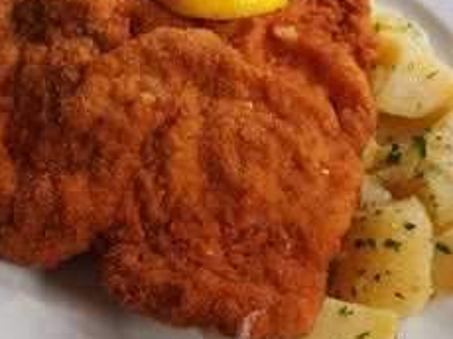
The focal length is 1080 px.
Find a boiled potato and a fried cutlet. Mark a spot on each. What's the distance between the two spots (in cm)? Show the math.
Boiled potato: pixel (387, 259), depth ~ 38.3 cm
Fried cutlet: pixel (91, 168), depth ~ 40.3 cm
Difference across the image ~ 11.2 cm
Depth difference = 40.3 - 38.3 = 2.0 cm
Straight-line distance = sqrt(difference across the image**2 + depth difference**2) = sqrt(11.2**2 + 2.0**2) = 11.4 cm
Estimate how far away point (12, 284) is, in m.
0.397
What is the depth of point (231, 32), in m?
0.432
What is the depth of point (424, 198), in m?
0.401
